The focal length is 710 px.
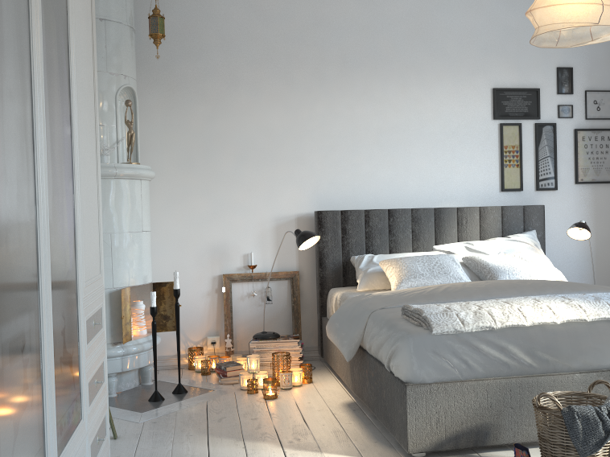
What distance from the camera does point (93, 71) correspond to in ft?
8.28

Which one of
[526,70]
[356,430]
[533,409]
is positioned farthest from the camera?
[526,70]

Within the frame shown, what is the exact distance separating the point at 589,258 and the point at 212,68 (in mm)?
3120

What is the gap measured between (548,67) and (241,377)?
3205mm

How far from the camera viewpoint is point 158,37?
4.54m

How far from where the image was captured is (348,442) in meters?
3.17

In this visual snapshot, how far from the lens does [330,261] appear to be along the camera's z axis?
4890mm

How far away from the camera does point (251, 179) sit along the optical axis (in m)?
4.97

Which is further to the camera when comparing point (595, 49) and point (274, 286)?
point (595, 49)

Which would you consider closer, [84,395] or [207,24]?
[84,395]

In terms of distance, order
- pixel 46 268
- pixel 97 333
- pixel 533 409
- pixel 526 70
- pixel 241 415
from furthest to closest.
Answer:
pixel 526 70 → pixel 241 415 → pixel 533 409 → pixel 97 333 → pixel 46 268

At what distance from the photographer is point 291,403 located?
12.7 feet

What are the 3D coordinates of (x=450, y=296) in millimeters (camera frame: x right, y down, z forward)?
(757, 354, 3689)

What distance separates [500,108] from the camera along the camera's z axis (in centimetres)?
521

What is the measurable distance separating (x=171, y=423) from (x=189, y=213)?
1711 millimetres

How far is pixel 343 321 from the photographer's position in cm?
386

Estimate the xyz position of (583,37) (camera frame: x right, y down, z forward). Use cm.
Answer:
(98, -67, 247)

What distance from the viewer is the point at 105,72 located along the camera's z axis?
4.17 m

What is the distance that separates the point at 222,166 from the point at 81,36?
2662 millimetres

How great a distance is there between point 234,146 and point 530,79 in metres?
2.26

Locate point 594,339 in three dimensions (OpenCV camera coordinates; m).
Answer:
(1.22, 0.47, 2.97)

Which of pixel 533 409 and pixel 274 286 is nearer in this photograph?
pixel 533 409

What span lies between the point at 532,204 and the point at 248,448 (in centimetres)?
310
